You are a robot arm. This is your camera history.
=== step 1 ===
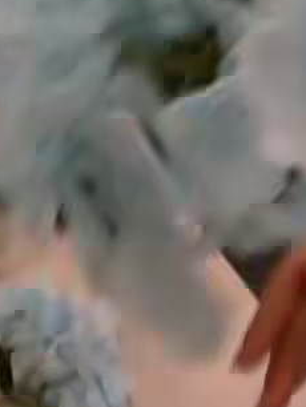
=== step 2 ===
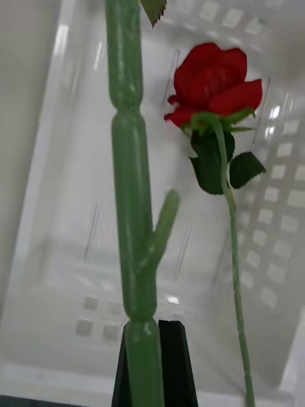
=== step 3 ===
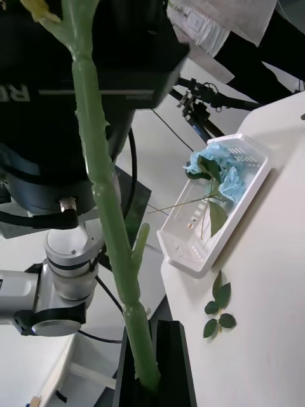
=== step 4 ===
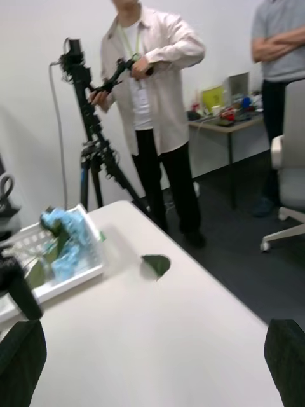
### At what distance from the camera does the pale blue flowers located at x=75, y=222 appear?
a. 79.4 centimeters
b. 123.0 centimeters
a

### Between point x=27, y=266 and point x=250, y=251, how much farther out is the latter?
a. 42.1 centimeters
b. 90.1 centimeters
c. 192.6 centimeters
b

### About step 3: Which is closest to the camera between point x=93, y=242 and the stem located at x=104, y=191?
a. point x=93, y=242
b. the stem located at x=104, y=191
b

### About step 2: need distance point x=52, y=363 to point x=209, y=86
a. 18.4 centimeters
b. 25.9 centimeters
b

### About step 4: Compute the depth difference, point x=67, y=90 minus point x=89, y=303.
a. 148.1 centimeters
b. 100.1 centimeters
a

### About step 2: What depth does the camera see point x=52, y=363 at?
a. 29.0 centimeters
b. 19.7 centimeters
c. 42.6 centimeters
b

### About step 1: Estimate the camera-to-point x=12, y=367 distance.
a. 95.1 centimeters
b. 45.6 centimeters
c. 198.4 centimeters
b

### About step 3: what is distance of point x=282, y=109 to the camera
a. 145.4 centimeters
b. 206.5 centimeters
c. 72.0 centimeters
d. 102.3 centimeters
c

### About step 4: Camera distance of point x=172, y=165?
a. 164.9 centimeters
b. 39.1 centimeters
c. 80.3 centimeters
a

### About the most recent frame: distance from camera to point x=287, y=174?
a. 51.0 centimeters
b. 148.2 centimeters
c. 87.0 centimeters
b

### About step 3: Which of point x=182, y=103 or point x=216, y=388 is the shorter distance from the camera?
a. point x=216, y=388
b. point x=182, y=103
a

